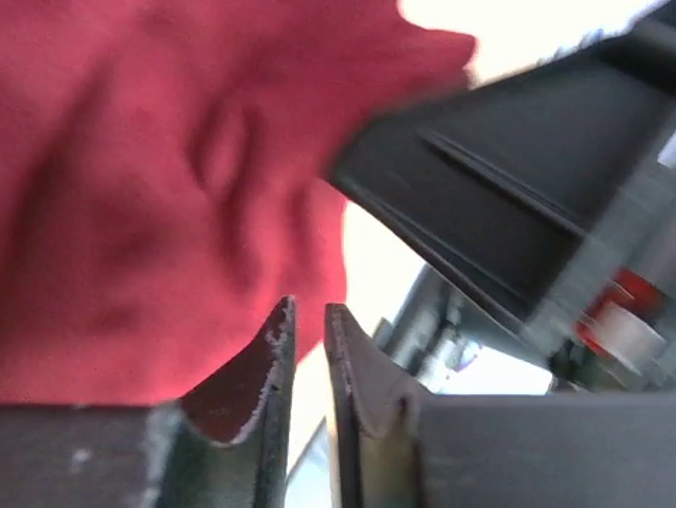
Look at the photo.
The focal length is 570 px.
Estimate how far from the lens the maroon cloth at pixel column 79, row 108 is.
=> About 10.8 centimetres.
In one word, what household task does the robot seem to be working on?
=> Folding
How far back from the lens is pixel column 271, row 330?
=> About 11.8 centimetres.
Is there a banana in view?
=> No, there isn't.
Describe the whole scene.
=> A rumpled dark red cloth fills much of the left and upper part of the view, over a pale surface. Two dark gripper fingers come in from the bottom edge, and a large black piece of equipment with a grey section reaches in from the right. The picture is blurry, with a brighter, cluttered background at the lower right.
